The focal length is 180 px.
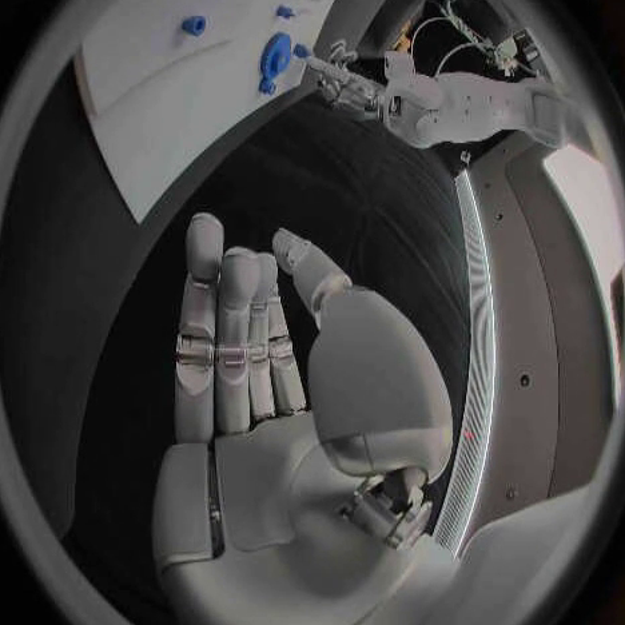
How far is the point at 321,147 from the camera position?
87.1cm

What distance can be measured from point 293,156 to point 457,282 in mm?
1534

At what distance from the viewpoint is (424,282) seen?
3.391ft

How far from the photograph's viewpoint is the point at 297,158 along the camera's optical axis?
78.6cm

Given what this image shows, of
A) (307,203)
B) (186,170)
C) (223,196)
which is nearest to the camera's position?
(186,170)

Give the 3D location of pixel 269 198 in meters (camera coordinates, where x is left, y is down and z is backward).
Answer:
(0.181, -0.387, -0.687)

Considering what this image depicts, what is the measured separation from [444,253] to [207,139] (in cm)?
166.9

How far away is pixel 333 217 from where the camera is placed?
805 millimetres

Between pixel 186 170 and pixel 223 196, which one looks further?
pixel 223 196

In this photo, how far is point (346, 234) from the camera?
819 millimetres

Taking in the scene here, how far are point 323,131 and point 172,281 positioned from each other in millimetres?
1096

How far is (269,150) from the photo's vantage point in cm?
72.9

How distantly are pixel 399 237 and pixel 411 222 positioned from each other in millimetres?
236

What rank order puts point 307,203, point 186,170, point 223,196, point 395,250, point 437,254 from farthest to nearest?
point 437,254 > point 395,250 > point 307,203 > point 223,196 > point 186,170

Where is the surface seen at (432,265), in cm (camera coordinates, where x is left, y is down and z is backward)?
(-86.4, -27.0, -111.9)

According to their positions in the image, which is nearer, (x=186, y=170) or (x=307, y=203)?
(x=186, y=170)

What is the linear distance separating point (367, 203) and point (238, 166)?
0.701 metres

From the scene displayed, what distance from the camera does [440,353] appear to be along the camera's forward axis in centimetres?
100.1

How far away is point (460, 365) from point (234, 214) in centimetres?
166.9

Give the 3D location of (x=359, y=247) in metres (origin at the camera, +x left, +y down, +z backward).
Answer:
(-0.233, -0.253, -0.840)

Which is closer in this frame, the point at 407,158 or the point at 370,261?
the point at 370,261

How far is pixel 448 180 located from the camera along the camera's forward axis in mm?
1827

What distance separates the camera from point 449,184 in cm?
181.0
